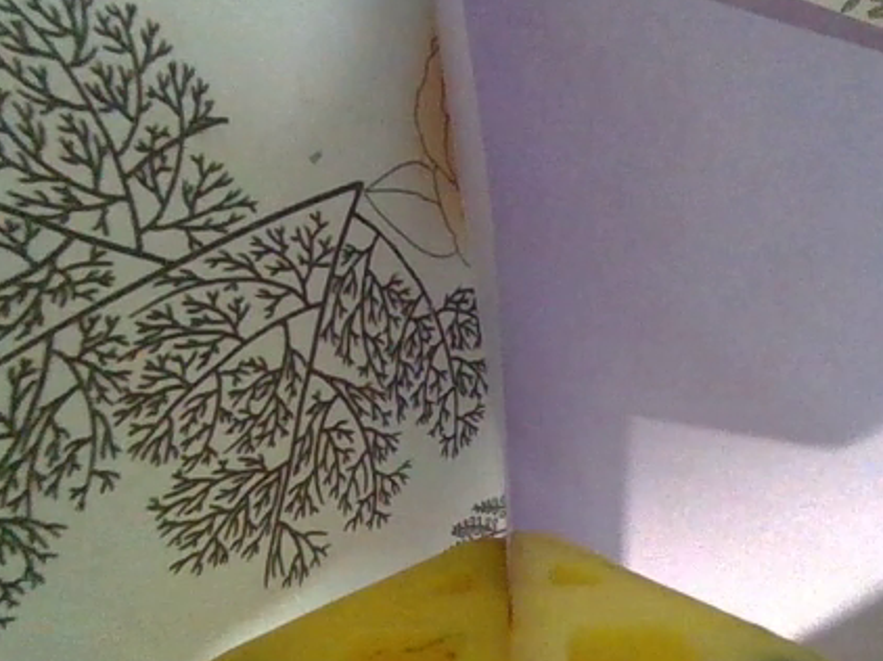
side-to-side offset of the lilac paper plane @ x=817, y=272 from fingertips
Looks like 4 cm to the right.
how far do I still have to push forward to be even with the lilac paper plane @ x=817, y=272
3 cm more.
